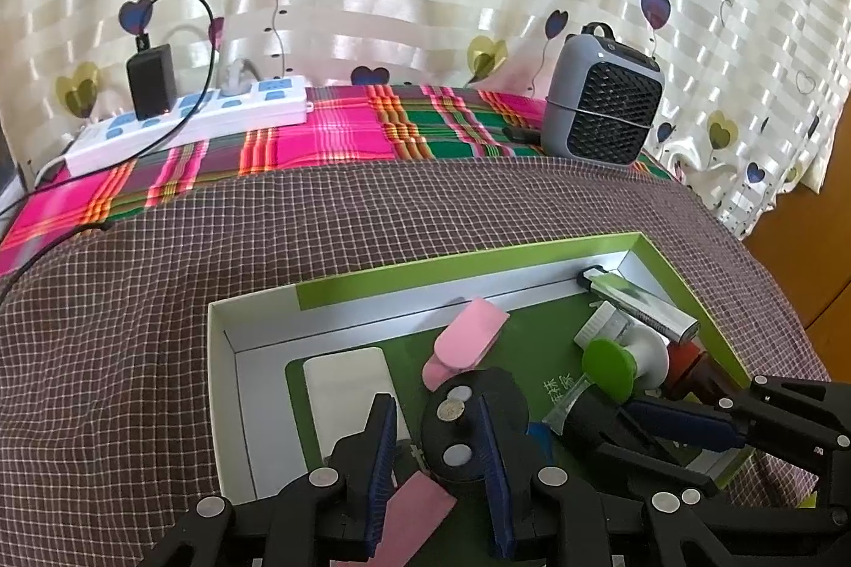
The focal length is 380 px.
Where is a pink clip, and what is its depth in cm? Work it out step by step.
Pixel: (466, 340)
Endpoints: (442, 331), (481, 361)
Size in pixels = √((481 − 442)² + (361 − 331)²) = 49 px
Actual size ≈ 2.0 cm
Depth = focal length × actual size / size in pixels = 380 × 2.0 / 49 = 15.5 cm
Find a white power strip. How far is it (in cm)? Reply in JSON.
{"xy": [273, 103], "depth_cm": 27.6}
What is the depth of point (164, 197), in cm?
21.2
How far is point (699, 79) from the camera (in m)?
0.417
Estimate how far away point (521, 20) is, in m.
0.338
